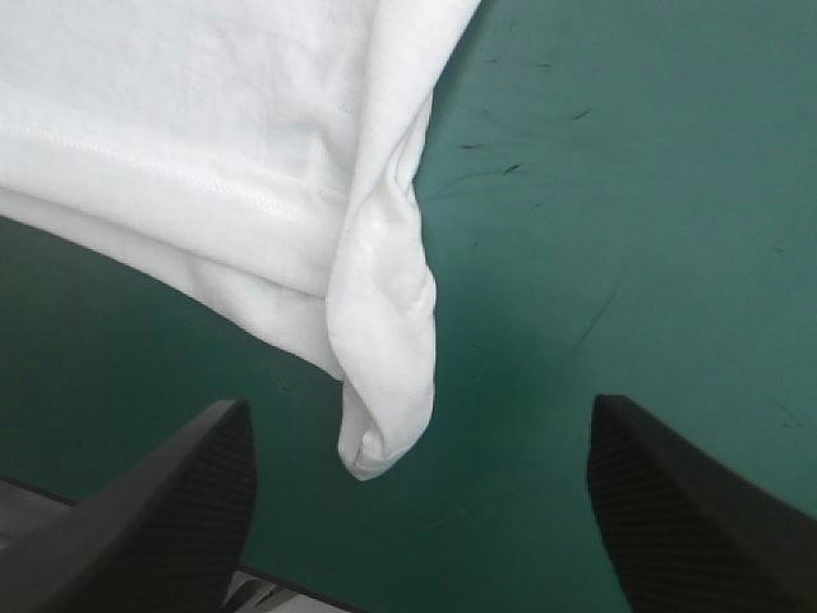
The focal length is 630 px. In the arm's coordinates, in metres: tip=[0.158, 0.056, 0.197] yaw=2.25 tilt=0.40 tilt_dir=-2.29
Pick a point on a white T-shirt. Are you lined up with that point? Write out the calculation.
White T-shirt: at (222, 146)
Where the gripper would land: (430, 376)
Error right in the picture ~ -0.082 m
Error up in the picture ~ 0.084 m
Picture right, in the arm's axes = (cos(yaw), sin(yaw)) = (cos(2.25), sin(2.25)) = (-0.628, 0.778)
Picture up, in the arm's axes = (-sin(yaw), cos(yaw)) = (-0.778, -0.628)
Move = error right * picture right + error up * picture up = -0.082 * (-0.628, 0.778) + 0.084 * (-0.778, -0.628) = (-0.014, -0.117) m
Goal = tip + move = (0.158, 0.056) + (-0.014, -0.117) = (0.144, -0.061) m
Distance to move = sqrt((-0.014)**2 + (-0.117)**2) = 0.118 m
Lined up (within 0.02 m)? 0.118 >= 0.02, so no
